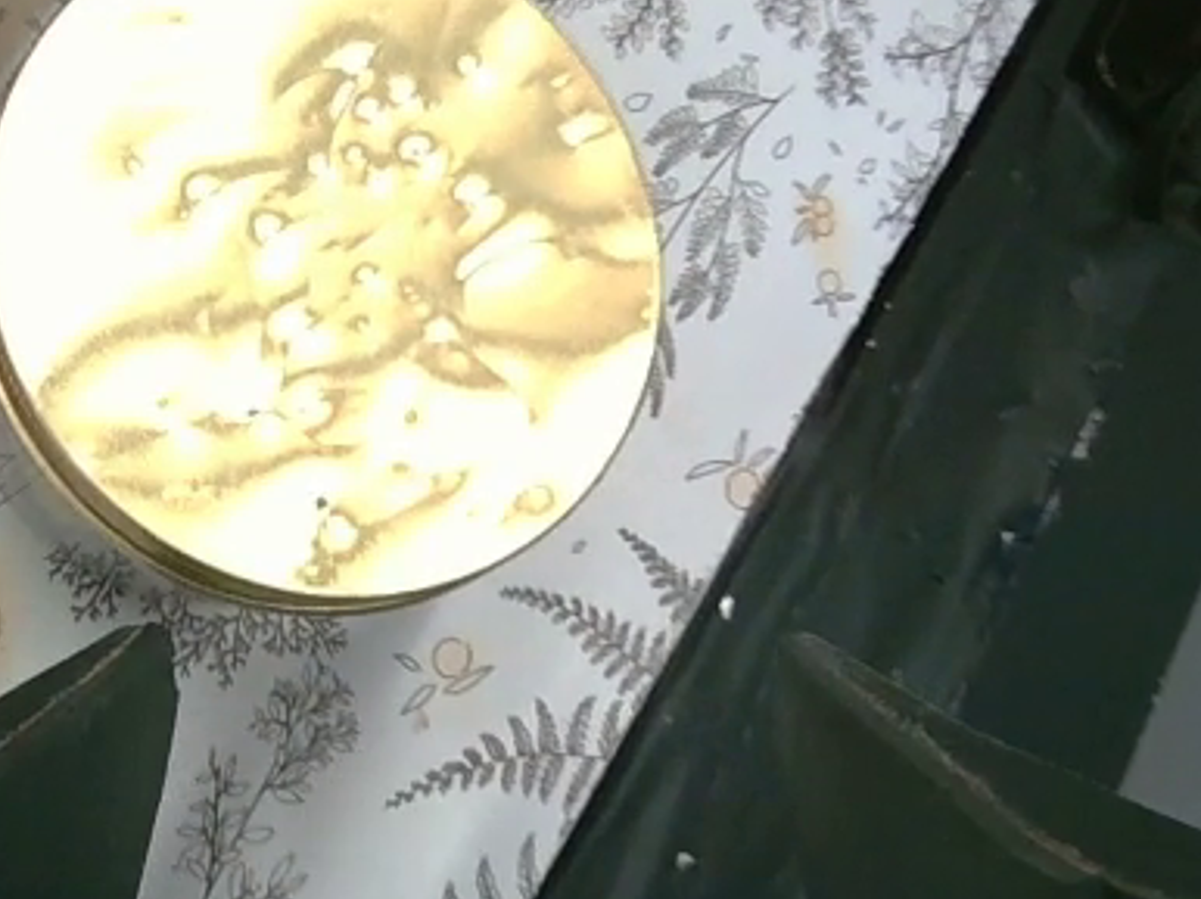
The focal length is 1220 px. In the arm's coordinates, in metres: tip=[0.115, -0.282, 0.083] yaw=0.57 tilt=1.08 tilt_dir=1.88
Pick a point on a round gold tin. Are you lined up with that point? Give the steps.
Round gold tin: pixel (312, 256)
Going straight down, the gripper lands at: (301, 670)
Offset right in the picture: about -0.023 m
Offset up in the picture: about 0.046 m
Picture right, in the arm's axes = (cos(yaw), sin(yaw)) = (cos(0.57), sin(0.57)) = (0.842, 0.540)
Picture up, in the arm's axes = (-sin(yaw), cos(yaw)) = (-0.540, 0.842)
Move = offset right * picture right + offset up * picture up = -0.023 * (0.842, 0.540) + 0.046 * (-0.540, 0.842) = (-0.044, 0.026) m
Target = tip + move = (0.115, -0.282) + (-0.044, 0.026) = (0.071, -0.256) m
Length of the move = sqrt((-0.044)^2 + 0.026^2) = 0.051 m
Lined up (within 0.02 m)? 0.051 >= 0.02, so no
